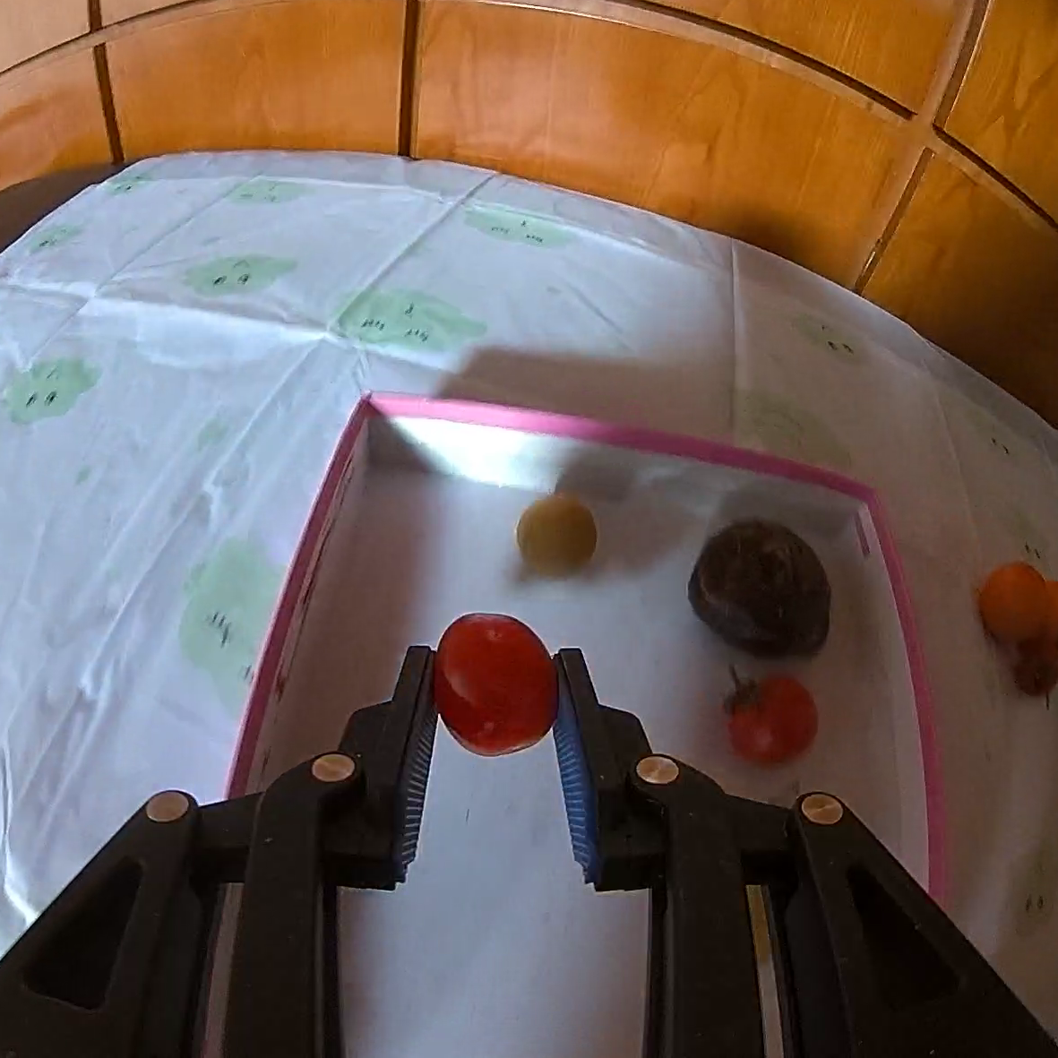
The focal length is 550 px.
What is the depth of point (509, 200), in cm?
32.3
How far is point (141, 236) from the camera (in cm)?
28.2
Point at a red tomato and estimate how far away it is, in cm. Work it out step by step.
Location: (493, 667)
Endpoints: (434, 684), (555, 684)
Span in the image = 555 - 434 = 121 px
True span ≈ 2.4 cm
Depth = focal length * true span / span in the image = 550 * 2.4 / 121 = 10.9 cm
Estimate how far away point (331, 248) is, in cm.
26.9
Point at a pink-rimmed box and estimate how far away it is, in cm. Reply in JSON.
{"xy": [408, 542], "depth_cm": 17.0}
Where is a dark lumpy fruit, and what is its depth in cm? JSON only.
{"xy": [756, 582], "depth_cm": 14.6}
